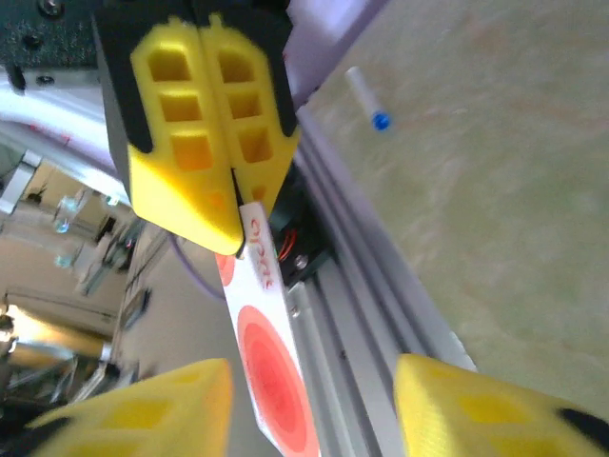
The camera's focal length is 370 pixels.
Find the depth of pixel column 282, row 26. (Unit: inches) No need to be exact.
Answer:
Estimated at 5 in.
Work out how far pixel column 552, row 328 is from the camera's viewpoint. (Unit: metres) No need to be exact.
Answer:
Maybe 0.20 m.
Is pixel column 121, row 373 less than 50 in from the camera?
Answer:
Yes.
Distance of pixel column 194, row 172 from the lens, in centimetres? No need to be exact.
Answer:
10 cm, roughly.
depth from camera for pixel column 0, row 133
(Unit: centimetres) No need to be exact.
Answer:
The camera is 60 cm from pixel column 0, row 133.
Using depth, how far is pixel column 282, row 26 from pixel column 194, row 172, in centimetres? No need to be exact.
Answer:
Looks like 6 cm.
